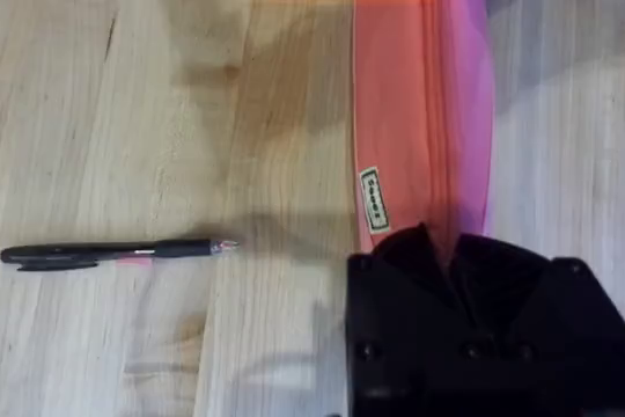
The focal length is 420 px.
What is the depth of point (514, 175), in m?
0.288
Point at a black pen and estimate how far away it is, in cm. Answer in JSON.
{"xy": [66, 256], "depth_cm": 26.1}
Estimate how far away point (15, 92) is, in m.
0.281
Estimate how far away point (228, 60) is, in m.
0.290
